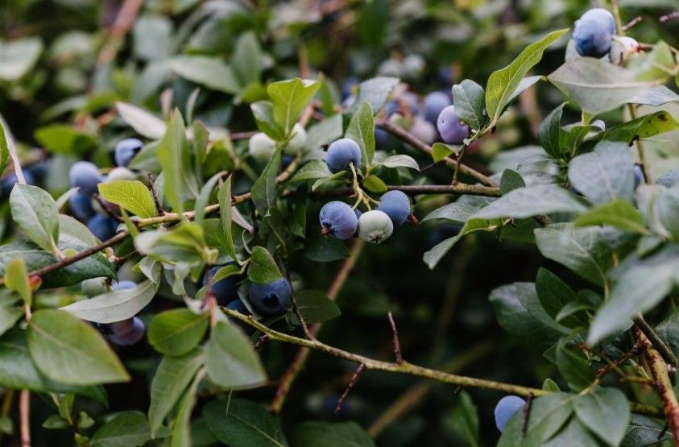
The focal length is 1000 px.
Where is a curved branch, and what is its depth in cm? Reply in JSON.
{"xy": [428, 151], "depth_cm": 36.3}
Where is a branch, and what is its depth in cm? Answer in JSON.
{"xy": [314, 331], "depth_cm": 41.1}
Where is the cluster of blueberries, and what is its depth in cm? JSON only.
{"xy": [89, 188], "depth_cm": 39.2}
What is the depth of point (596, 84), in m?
0.294
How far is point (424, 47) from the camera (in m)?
0.519
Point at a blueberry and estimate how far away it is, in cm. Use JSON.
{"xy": [594, 32], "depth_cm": 31.9}
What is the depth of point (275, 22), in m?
0.491
